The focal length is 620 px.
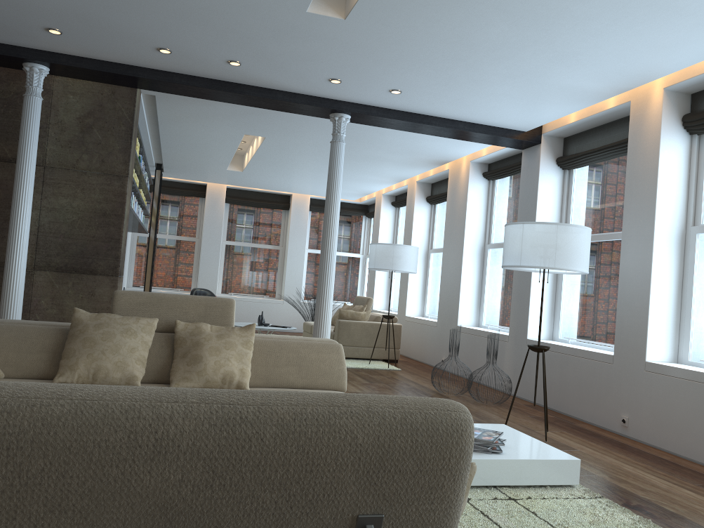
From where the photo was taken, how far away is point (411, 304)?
10702mm

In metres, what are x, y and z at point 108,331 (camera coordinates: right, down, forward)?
(-1.47, 0.40, 3.76)

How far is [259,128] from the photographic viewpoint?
26.0 ft

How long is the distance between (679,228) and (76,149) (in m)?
5.63

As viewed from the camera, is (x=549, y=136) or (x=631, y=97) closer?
(x=631, y=97)

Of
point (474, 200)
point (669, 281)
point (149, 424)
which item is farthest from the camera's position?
point (474, 200)

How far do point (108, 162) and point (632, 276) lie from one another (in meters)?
5.07

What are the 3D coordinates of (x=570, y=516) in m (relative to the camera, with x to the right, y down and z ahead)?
(1.11, 1.28, 3.16)

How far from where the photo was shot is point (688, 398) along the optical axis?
187 inches

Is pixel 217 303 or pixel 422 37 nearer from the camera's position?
pixel 217 303

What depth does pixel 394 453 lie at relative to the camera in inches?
31.5

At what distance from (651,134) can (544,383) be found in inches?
93.2

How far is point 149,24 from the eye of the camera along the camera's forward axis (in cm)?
485

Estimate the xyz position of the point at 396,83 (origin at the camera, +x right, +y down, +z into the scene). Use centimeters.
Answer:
(41, -167, 576)

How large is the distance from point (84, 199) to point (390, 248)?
3.98 m

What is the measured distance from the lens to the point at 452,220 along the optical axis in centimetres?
918

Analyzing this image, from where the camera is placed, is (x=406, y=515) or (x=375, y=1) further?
(x=375, y=1)

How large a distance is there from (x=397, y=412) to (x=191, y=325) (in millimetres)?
3398

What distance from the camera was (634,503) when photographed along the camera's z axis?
3.54 metres

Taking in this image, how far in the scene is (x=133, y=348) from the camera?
3768 mm

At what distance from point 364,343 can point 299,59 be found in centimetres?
496

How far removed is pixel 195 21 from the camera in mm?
4724

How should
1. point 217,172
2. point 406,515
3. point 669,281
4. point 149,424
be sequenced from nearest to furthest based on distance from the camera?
1. point 149,424
2. point 406,515
3. point 669,281
4. point 217,172
